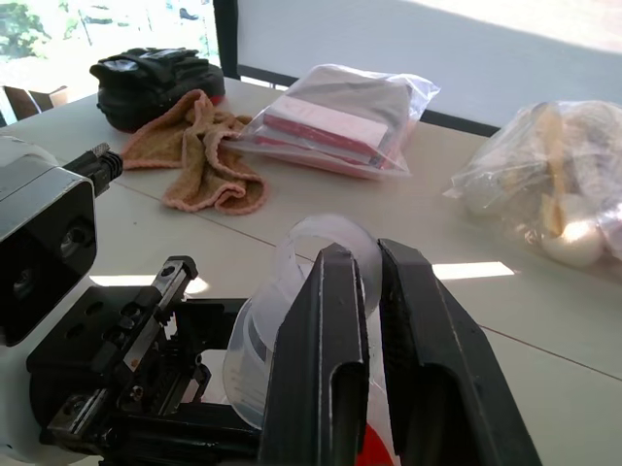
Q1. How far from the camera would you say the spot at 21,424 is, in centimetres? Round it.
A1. Its depth is about 11 cm.

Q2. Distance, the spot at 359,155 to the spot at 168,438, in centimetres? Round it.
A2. roughly 43 cm

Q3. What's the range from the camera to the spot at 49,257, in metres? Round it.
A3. I'd estimate 0.11 m.

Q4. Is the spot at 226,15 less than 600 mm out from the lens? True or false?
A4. false

